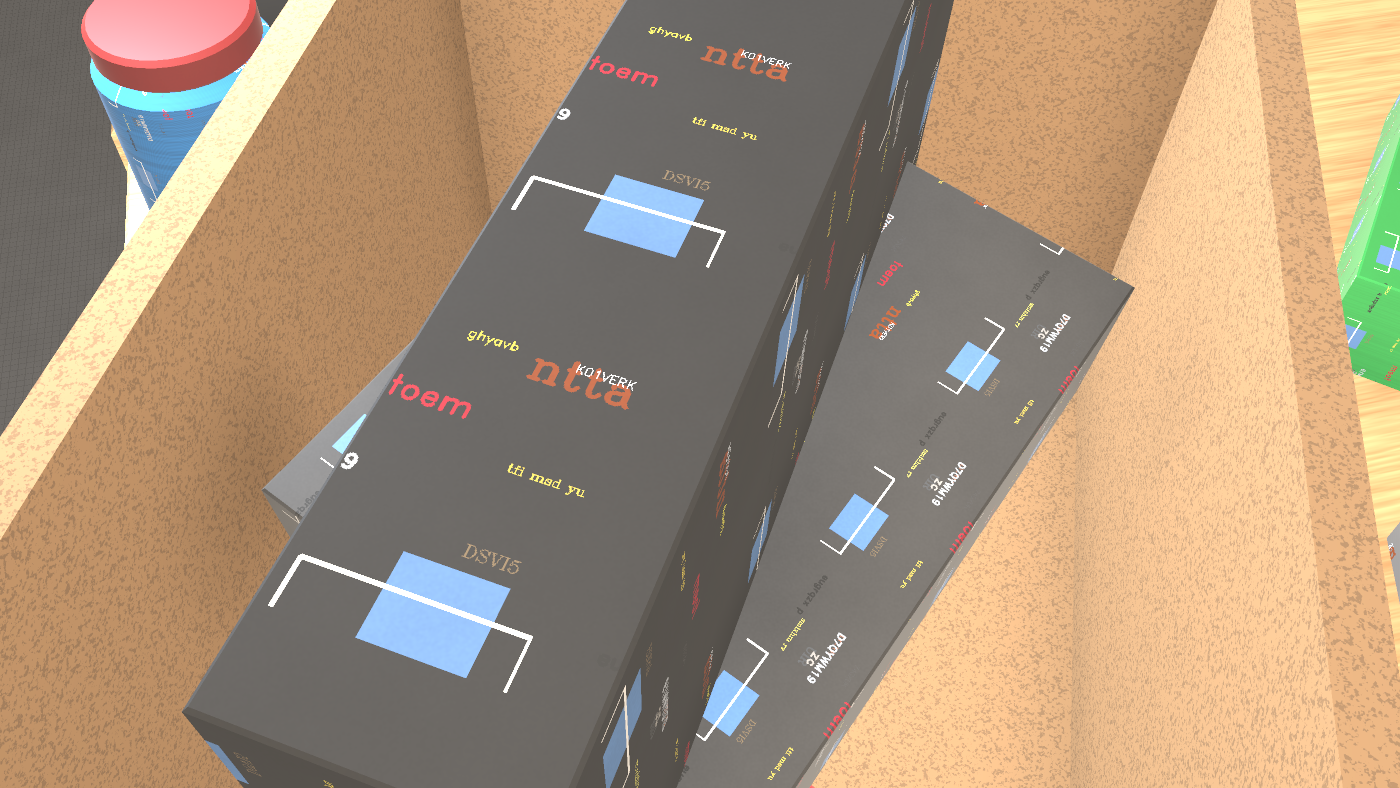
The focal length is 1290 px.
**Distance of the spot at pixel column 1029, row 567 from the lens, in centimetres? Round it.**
Approx. 52cm

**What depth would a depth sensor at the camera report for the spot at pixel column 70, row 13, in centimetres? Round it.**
Approx. 216cm

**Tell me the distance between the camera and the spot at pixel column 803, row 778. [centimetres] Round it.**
Approx. 32cm

